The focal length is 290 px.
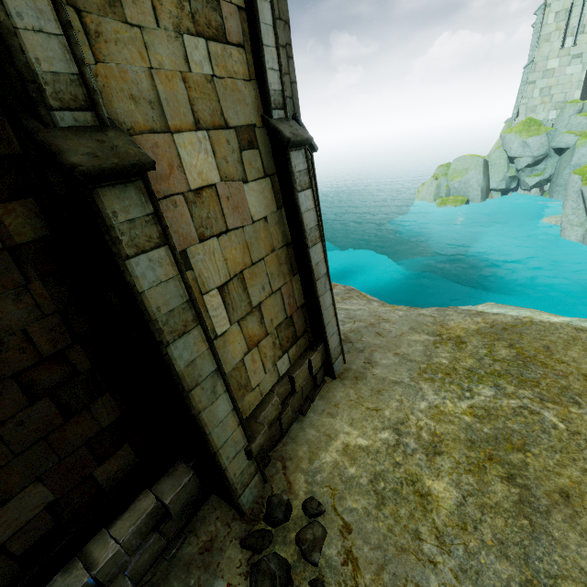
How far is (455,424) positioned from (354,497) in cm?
273

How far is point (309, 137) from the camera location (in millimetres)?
5871

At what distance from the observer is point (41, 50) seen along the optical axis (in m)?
2.76

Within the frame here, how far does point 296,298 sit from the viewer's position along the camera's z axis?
682cm

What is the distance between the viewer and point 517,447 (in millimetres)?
5754

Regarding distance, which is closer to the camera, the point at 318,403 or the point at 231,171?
the point at 231,171

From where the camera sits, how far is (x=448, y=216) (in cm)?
3841

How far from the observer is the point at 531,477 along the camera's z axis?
527cm

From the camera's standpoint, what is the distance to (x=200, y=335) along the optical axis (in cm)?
421

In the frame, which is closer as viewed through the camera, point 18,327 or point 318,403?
point 18,327

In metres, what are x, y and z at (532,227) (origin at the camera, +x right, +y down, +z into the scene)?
(23.42, -6.43, 28.77)

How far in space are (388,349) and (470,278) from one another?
73.6 feet

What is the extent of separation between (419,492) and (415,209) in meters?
44.5

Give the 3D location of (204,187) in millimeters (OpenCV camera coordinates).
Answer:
(-1370, -1640, 4543)

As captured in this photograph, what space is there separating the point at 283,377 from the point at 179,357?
302 cm

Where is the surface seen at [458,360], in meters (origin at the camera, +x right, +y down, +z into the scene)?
(4.56, 1.87, 8.12)

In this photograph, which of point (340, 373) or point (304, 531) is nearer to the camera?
point (304, 531)

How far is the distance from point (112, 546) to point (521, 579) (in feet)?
19.0

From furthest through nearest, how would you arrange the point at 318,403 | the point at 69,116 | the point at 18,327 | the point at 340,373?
the point at 340,373 > the point at 318,403 > the point at 18,327 > the point at 69,116

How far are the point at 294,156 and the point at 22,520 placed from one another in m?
6.93

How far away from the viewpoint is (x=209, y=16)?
434 cm

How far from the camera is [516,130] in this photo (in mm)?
35375

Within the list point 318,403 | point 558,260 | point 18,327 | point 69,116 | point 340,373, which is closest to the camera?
point 69,116
